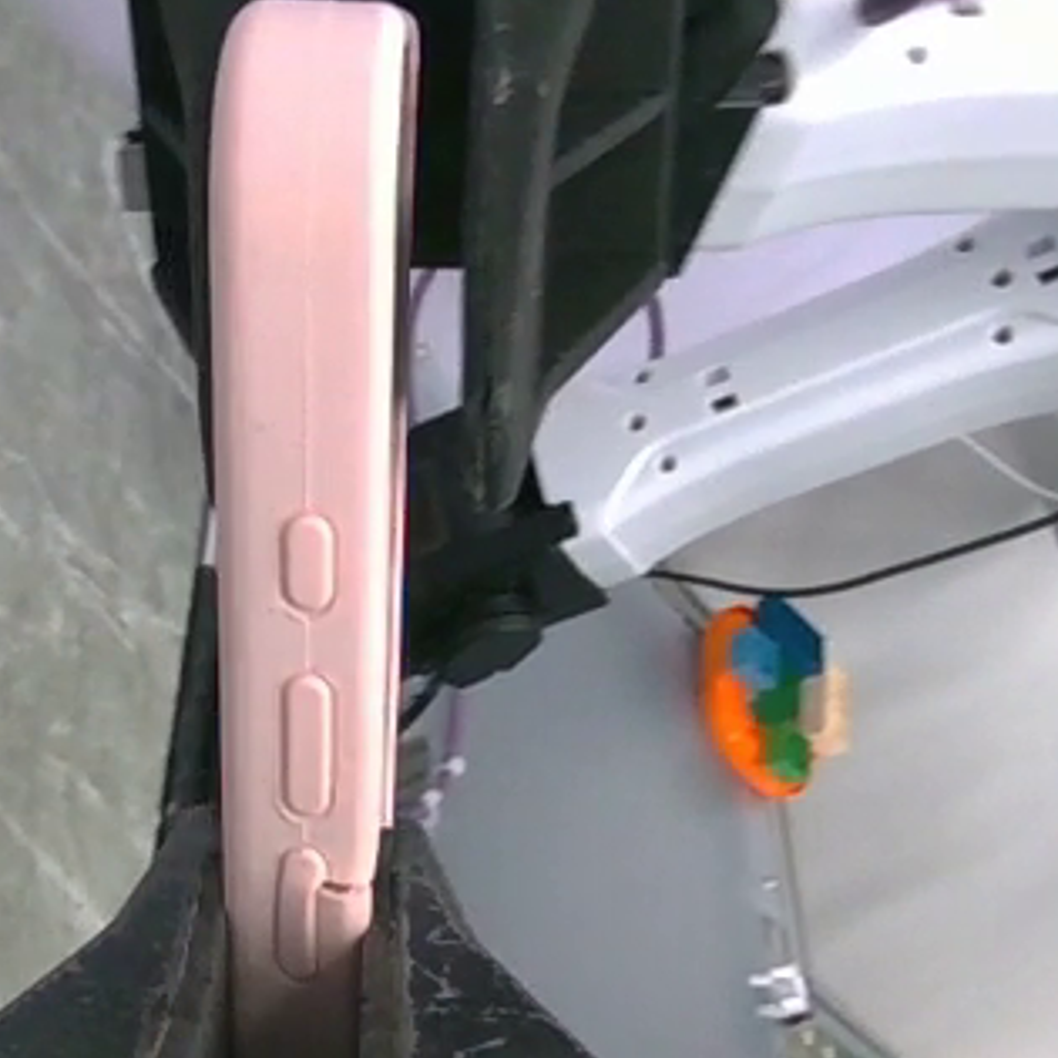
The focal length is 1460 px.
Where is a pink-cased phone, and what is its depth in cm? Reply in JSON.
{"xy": [317, 82], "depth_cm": 9.1}
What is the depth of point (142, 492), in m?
0.575
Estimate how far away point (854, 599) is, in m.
1.225
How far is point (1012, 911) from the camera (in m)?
1.743
